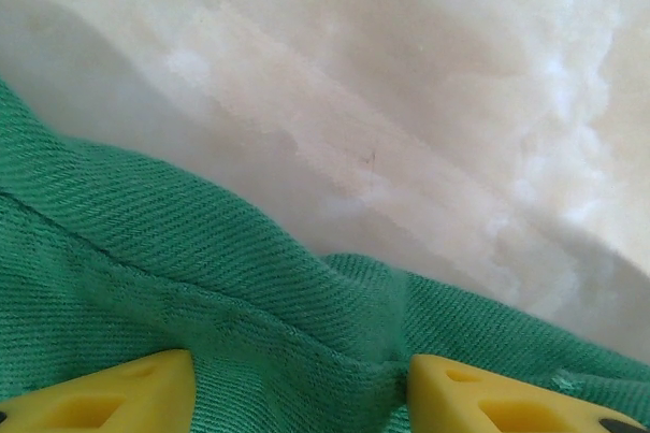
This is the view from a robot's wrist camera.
(1) Relative to the gripper's current aim, how far over and up or down is the cloth at pixel (106, 257), in cm? Count left and down as positive.
Solution: (3.7, -3.1)
